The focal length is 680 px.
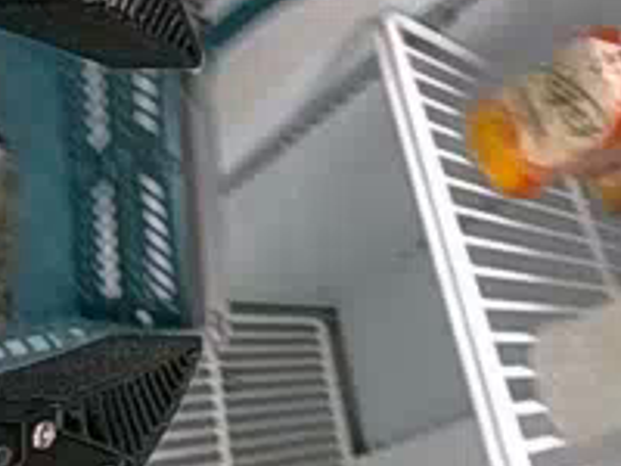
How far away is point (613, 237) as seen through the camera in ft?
1.581

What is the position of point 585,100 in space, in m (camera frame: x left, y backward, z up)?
(-0.135, -0.314, 0.065)

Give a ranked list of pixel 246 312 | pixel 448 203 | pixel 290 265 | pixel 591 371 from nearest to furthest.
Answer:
pixel 591 371, pixel 448 203, pixel 290 265, pixel 246 312

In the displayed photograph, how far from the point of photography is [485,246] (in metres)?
0.348

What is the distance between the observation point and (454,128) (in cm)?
38.4

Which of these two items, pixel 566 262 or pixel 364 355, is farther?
pixel 364 355

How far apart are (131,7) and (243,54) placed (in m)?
0.244

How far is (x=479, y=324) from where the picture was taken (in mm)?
300

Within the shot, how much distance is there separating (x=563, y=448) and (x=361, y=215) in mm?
373

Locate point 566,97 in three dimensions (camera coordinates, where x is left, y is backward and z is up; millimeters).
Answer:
(-128, -320, 68)

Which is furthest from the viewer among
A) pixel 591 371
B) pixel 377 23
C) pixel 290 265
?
pixel 290 265

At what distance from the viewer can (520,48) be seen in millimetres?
441

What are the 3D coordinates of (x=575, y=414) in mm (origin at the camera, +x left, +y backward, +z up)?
(-123, -301, -85)

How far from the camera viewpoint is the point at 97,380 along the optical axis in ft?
0.485

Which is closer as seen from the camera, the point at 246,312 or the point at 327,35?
the point at 327,35

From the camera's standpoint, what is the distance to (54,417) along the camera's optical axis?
131 millimetres

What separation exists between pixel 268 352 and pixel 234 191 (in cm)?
31.5

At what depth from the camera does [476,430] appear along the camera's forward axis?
668 mm

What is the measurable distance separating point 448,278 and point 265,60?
0.607 ft

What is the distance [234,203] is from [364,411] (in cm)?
38.8

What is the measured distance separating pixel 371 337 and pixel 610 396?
576mm

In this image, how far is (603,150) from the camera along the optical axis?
1.070ft

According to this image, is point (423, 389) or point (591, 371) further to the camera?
point (423, 389)
